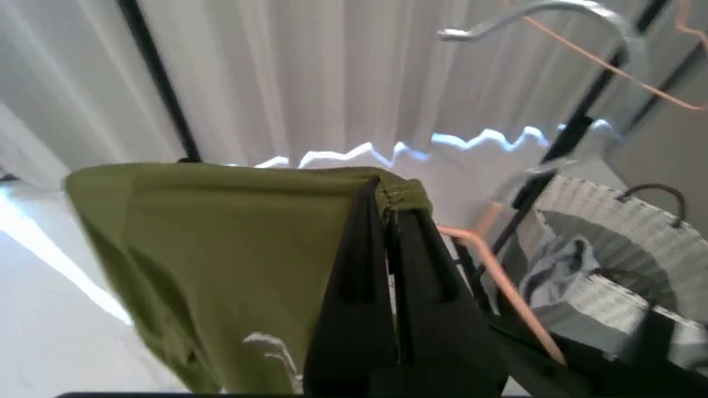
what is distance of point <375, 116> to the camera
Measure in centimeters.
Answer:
Roughly 144 cm
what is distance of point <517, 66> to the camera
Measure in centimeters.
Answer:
Roughly 136 cm
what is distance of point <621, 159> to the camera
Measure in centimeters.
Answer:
Roughly 159 cm
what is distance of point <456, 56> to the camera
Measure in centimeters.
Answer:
Roughly 125 cm
